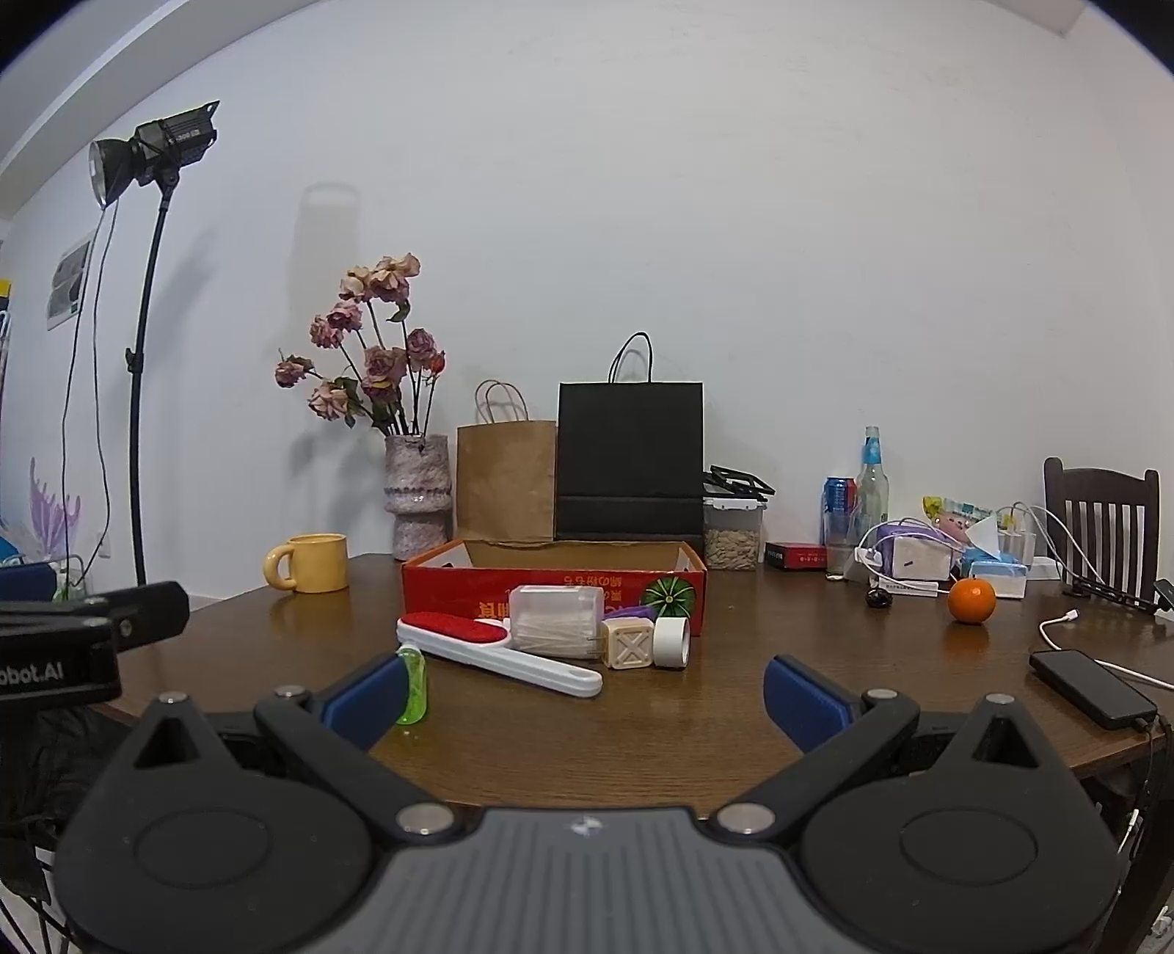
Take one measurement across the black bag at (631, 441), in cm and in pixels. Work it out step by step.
Actual size ≈ 25.0 cm
Edge pixels: (557, 441), (702, 442)
Apparent size = √((702 − 557)² + (442 − 441)²) = 145 px
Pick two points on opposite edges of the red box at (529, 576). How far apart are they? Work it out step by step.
Actual size ≈ 32.3 cm
Edge pixels: (403, 567), (704, 589)
Apparent size = √((704 − 403)² + (589 − 567)²) = 302 px
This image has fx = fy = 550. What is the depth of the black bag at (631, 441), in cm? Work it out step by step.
Depth = focal length × actual size / apparent size = 550 × 25.0 / 145 = 94.8 cm
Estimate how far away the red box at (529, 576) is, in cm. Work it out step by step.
Depth = focal length × actual size / apparent size = 550 × 32.3 / 302 = 58.8 cm
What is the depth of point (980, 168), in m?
0.830
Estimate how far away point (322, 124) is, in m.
1.038
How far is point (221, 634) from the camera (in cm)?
51.9
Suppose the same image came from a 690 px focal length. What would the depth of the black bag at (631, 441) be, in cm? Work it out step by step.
Depth = focal length × actual size / apparent size = 690 × 25.0 / 145 = 119.0 cm
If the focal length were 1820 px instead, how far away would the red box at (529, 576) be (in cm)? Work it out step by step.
Depth = focal length × actual size / apparent size = 1820 × 32.3 / 302 = 194.7 cm
